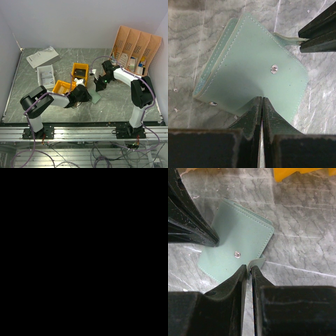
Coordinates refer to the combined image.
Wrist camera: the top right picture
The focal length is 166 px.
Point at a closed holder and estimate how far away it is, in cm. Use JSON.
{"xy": [252, 71], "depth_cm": 14.1}
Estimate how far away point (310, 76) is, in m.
0.219
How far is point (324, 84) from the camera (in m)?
0.243
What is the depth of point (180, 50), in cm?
12.0
